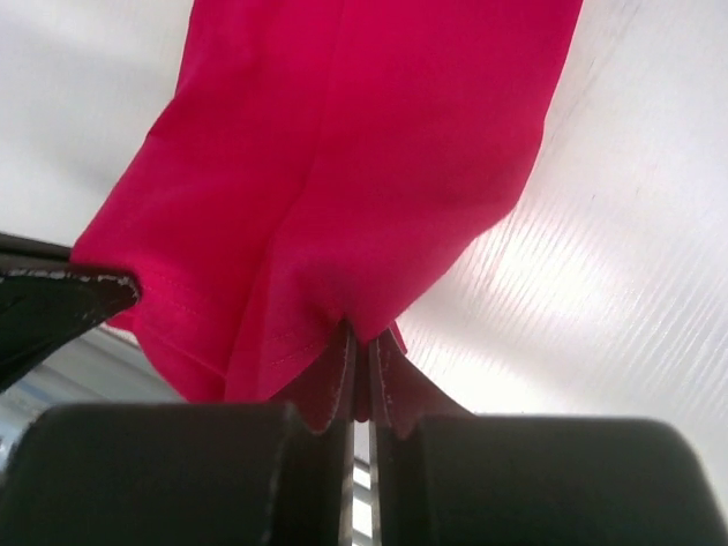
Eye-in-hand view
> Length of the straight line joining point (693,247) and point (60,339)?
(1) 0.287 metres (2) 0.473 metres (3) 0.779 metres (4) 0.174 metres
(1)
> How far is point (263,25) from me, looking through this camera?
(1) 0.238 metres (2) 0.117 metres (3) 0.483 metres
(1)
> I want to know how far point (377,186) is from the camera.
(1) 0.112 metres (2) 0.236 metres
(2)
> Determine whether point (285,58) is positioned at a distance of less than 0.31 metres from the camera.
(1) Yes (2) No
(1)
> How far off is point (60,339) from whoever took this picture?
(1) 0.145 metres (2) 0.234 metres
(1)
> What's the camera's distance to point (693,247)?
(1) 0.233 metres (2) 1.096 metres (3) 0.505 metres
(1)
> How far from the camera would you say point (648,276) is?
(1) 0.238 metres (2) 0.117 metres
(1)
